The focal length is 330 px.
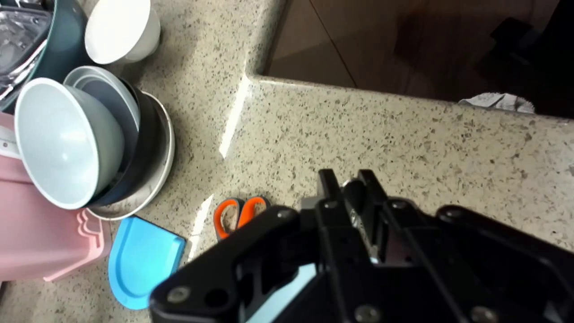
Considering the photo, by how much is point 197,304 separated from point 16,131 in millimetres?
440

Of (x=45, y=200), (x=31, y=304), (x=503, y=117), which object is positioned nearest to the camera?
(x=503, y=117)

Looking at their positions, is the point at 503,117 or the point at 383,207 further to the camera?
the point at 503,117

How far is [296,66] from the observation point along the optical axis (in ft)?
1.809

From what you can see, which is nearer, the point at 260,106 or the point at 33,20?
the point at 260,106

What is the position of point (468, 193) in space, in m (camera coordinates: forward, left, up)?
(0.294, -0.160, -0.028)

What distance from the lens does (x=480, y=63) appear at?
44.35 inches

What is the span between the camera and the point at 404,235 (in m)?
0.104

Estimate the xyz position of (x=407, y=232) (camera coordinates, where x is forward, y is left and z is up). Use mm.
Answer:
(104, -37, -22)

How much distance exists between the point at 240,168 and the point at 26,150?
0.261 m

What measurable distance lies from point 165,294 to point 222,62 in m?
0.399

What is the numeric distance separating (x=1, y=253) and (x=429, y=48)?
50.59 inches

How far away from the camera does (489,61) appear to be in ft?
3.661

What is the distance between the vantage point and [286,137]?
0.379 meters

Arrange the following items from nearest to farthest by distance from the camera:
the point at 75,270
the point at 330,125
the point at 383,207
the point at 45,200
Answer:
the point at 383,207
the point at 330,125
the point at 45,200
the point at 75,270

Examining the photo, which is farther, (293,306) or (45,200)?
(45,200)

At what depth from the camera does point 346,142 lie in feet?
1.144

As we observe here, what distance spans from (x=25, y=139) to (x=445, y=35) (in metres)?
1.260

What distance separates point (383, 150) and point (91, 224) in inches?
15.31

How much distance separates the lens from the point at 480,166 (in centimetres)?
29.4

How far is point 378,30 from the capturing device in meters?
0.952

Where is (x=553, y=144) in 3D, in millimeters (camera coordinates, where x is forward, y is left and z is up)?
(276, -221, 15)

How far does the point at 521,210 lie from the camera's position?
0.275 metres
